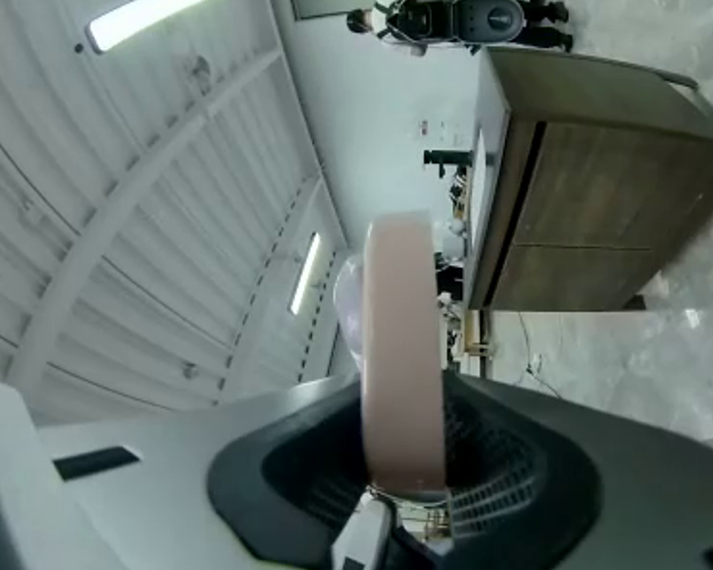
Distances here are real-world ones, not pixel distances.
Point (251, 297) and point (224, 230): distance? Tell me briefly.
Somewhere around 0.9 meters.
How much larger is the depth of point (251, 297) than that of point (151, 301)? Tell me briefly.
It's 1.4 meters farther away.
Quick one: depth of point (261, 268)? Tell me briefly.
It's roughly 3.7 meters from the lens.
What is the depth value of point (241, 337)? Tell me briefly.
Around 3.4 meters.
